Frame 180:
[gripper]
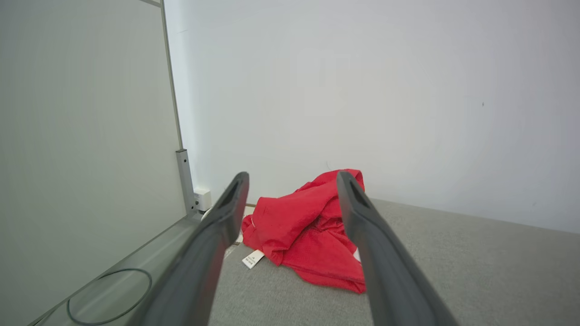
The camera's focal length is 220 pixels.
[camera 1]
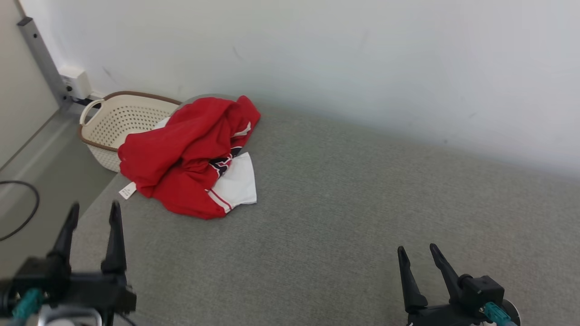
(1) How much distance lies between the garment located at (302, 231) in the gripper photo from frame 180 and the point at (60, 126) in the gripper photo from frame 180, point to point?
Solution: roughly 0.632 m
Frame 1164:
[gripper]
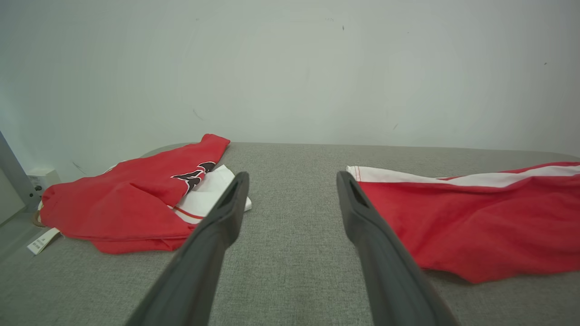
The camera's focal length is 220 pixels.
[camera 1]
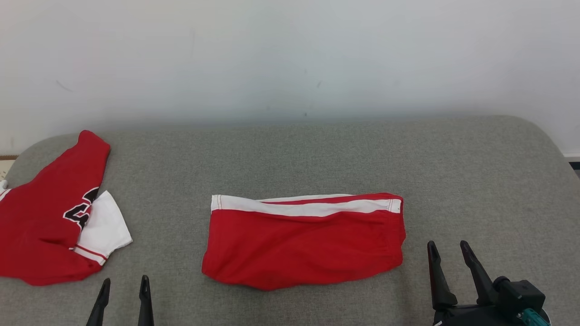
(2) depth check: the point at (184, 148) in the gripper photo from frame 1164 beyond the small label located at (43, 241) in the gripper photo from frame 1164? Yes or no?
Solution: yes
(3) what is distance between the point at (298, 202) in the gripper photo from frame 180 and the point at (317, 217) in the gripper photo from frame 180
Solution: roughly 0.039 m
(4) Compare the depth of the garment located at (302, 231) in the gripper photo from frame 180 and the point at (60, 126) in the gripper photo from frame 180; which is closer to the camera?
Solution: the garment located at (302, 231) in the gripper photo from frame 180
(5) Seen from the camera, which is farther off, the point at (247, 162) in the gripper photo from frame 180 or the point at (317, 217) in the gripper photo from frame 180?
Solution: the point at (247, 162) in the gripper photo from frame 180
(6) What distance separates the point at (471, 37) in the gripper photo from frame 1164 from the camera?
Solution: roughly 0.514 m
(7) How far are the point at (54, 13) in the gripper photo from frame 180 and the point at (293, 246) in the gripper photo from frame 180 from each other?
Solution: roughly 0.740 m
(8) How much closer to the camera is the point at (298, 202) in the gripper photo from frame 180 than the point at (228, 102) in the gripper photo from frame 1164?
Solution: 0.247 m
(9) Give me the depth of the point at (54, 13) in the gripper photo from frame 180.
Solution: roughly 0.476 m
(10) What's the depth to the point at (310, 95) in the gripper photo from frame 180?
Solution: roughly 0.696 m
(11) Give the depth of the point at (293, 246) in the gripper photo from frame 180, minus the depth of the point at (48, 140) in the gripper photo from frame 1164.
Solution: -0.327 m
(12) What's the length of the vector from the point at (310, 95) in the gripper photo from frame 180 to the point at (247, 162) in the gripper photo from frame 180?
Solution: roughly 0.345 m
